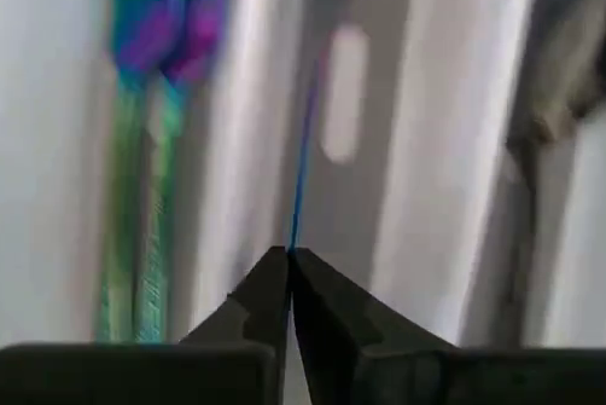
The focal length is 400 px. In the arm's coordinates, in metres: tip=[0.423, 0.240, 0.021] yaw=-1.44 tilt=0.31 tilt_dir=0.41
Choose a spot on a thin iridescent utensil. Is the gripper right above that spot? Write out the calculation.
Thin iridescent utensil: pixel (301, 165)
Where the gripper would land: (293, 254)
Gap right in the picture ≈ 0.003 m
Gap up in the picture ≈ 0.028 m
Picture right, in the arm's axes = (cos(yaw), sin(yaw)) = (cos(-1.44), sin(-1.44)) = (0.130, -0.991)
Picture up, in the arm's axes = (-sin(yaw), cos(yaw)) = (0.991, 0.130)
Move = gap right × picture right + gap up × picture up = 0.003 × (0.130, -0.991) + 0.028 × (0.991, 0.130) = (0.028, 0.001) m
Target = tip + move = (0.423, 0.240) + (0.028, 0.001) = (0.451, 0.241) m
Length of the move = √(0.028² + 0.001²) = 0.028 m
Lined up (within 0.02 m)? 0.028 ≥ 0.02, so no
